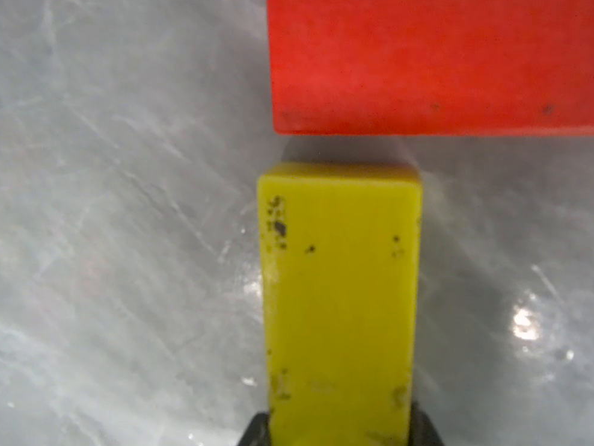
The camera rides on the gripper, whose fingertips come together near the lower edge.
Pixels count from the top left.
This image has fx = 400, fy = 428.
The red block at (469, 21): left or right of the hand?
Right, that's it.
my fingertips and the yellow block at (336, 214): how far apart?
Close to 2.2 inches.
